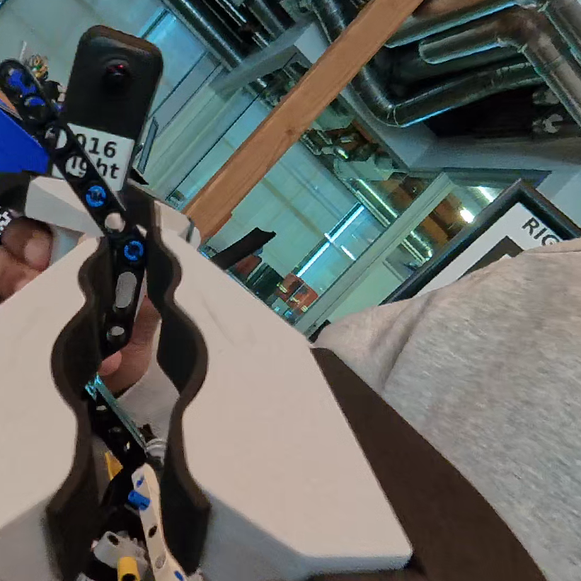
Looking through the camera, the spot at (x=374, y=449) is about 83 millimetres away.
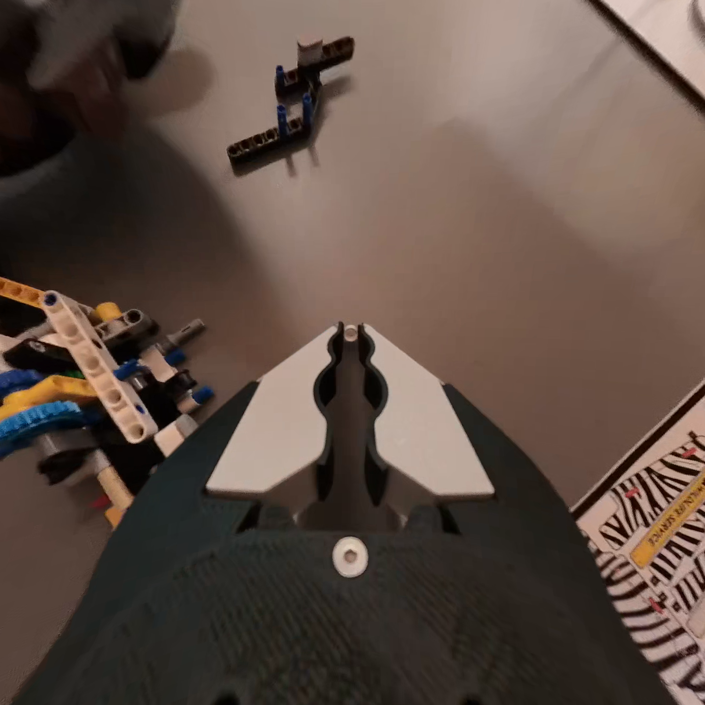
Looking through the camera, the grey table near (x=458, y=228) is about 179 millimetres away.
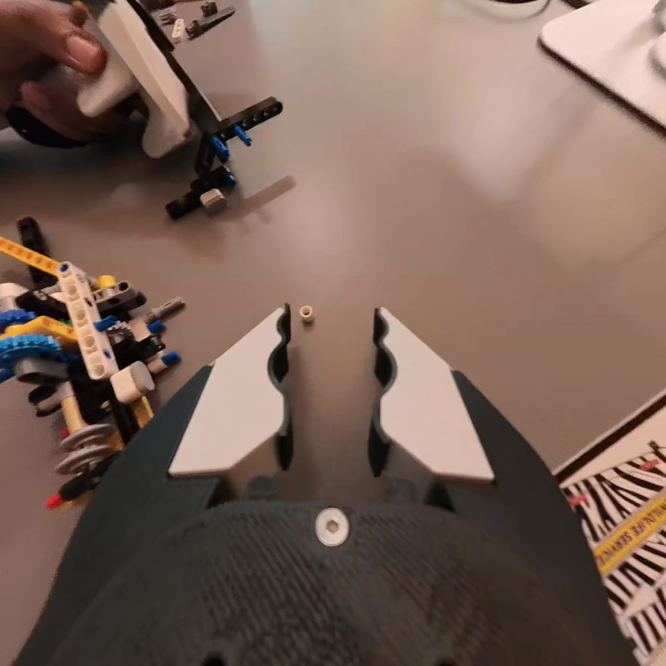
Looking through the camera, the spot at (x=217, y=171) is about 200 millimetres away.
